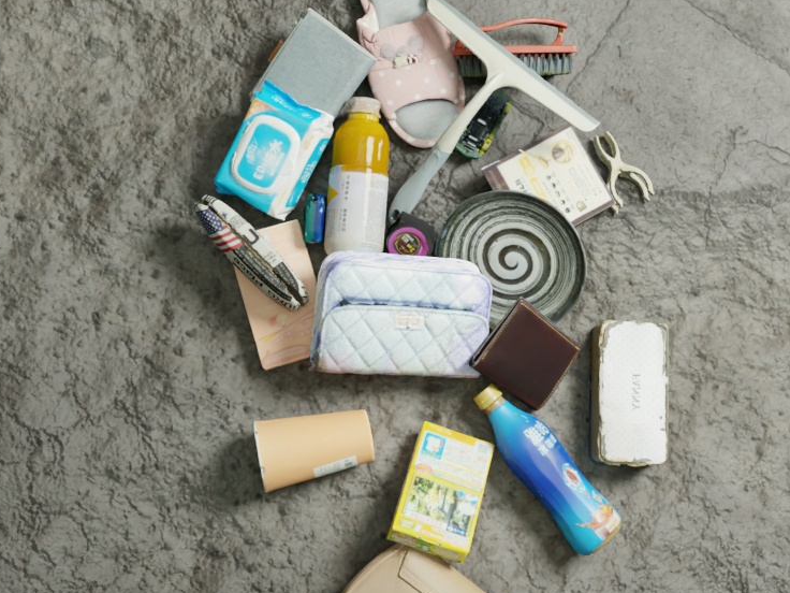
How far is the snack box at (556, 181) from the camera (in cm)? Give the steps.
Endpoints: (490, 187), (582, 141)
True span ≈ 12.2 cm
Span in the image = √((582 − 490)² + (187 − 141)²) = 103 px
Focal length ≈ 980 px
Depth = focal length × true span ÷ span in the image = 980 × 12.2 ÷ 103 = 116.1 cm
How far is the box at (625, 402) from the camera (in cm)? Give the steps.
Endpoints: (630, 320), (630, 466)
True span ≈ 17.1 cm
Span in the image = 466 − 320 = 146 px
Depth = focal length × true span ÷ span in the image = 980 × 17.1 ÷ 146 = 114.8 cm
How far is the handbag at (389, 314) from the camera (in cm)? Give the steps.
Endpoints: (314, 314), (490, 314)
True span ≈ 19.5 cm
Span in the image = 490 − 314 = 176 px
Depth = focal length × true span ÷ span in the image = 980 × 19.5 ÷ 176 = 108.6 cm
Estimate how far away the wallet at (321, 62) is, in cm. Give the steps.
Endpoints: (313, 9), (254, 92)
True span ≈ 11.9 cm
Span in the image = √((313 − 254)² + (92 − 9)²) = 102 px
Depth = focal length × true span ÷ span in the image = 980 × 11.9 ÷ 102 = 114.3 cm
